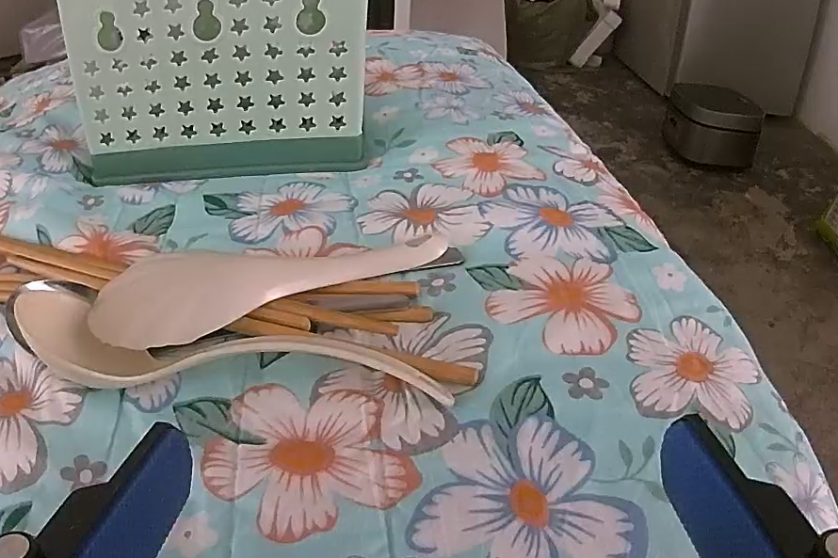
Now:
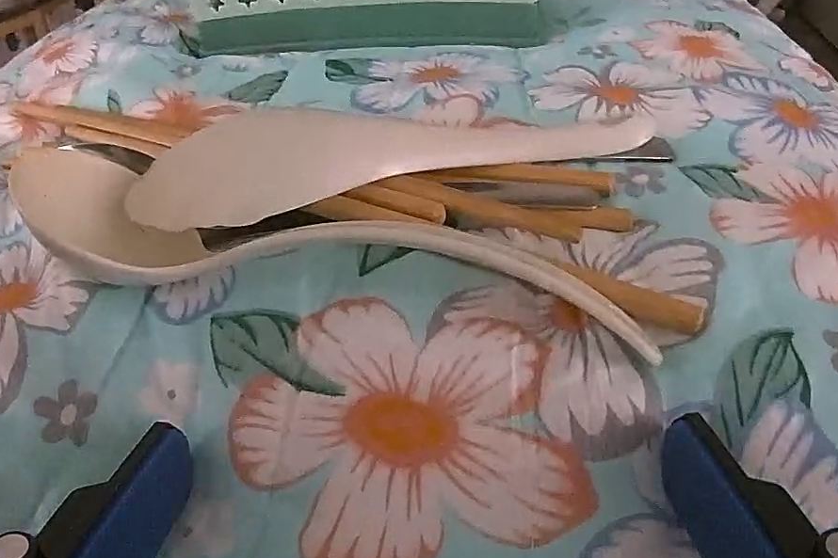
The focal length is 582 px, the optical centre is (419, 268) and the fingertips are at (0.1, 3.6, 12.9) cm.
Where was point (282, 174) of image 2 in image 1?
[202, 306]
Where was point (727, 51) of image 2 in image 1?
[510, 163]
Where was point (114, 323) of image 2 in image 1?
[103, 414]
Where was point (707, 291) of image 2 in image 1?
[482, 357]
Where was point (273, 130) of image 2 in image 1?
[186, 270]
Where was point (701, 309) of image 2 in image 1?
[477, 369]
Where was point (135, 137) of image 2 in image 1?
[70, 269]
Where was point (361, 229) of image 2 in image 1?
[257, 343]
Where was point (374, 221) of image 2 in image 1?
[264, 336]
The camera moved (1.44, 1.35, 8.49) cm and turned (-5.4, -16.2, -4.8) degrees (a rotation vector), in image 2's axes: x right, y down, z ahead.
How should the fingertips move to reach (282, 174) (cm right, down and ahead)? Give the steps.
Same point in image 1: (202, 306)
Lens distortion: too large to triangulate
Estimated depth: about 14.7 cm
Right of the camera = (x - centre x) * depth / focal length = (282 - 419) * 14.7 / 582 = -3.5 cm
Down from the camera = (y - centre y) * depth / focal length = (174 - 268) * 14.7 / 582 = -2.4 cm
Offset = (right, down, depth) - fingertips = (-3.5, -2.4, 14.7) - (0.1, 3.6, 12.9) = (-3.6, -6.0, 1.8) cm
If I closed now, would that point be between the fingertips? no
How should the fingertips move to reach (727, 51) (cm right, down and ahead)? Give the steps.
Same point in image 1: (510, 163)
Lens distortion: too large to triangulate
Estimated depth: about 23.2 cm
Right of the camera: about 14.5 cm
Down from the camera: about -10.2 cm
Offset = (right, down, depth) - fingertips = (14.5, -10.2, 23.2) - (0.1, 3.6, 12.9) = (14.4, -13.8, 10.3) cm
If I closed now, would that point be between the fingertips? no
